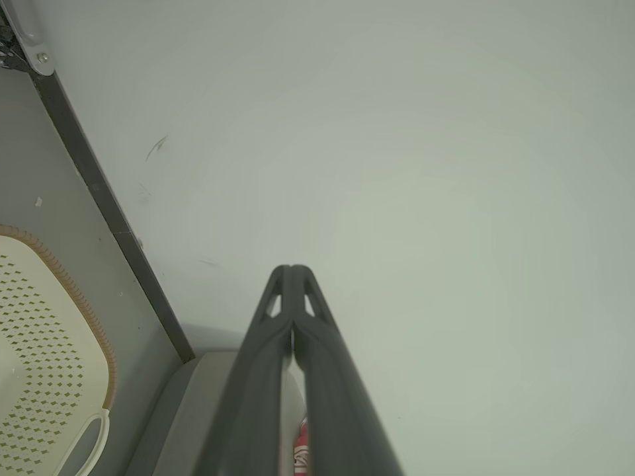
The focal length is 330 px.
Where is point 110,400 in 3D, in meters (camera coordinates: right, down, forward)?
(-0.279, 0.222, 0.422)

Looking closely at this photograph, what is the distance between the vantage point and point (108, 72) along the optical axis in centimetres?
46.6

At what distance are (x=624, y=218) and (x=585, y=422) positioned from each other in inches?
26.03

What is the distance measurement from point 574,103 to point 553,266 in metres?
0.319

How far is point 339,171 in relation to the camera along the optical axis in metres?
0.556

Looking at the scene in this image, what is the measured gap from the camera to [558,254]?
0.627 metres

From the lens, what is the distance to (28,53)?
1.324 feet

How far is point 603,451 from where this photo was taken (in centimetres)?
84.5

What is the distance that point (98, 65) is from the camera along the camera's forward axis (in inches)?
18.13

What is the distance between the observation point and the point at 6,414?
0.388 metres

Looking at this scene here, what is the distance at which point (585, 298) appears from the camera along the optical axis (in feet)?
2.233

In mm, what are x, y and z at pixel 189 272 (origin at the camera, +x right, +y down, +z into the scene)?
(-282, 79, 711)

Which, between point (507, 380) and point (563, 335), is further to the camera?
point (507, 380)

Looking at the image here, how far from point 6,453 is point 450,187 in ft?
2.391

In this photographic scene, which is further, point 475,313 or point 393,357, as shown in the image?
point 393,357

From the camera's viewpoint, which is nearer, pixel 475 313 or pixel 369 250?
pixel 369 250

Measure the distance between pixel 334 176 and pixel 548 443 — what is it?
1.071 m

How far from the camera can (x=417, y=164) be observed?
1.785 ft

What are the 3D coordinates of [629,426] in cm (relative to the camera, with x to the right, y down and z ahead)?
(85.2, 51.4, 88.3)

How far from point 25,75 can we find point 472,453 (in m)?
1.509

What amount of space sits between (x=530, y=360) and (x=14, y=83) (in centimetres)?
117.3

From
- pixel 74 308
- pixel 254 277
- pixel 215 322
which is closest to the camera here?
pixel 74 308

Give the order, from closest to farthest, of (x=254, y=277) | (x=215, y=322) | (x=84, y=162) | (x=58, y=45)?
(x=58, y=45), (x=84, y=162), (x=254, y=277), (x=215, y=322)
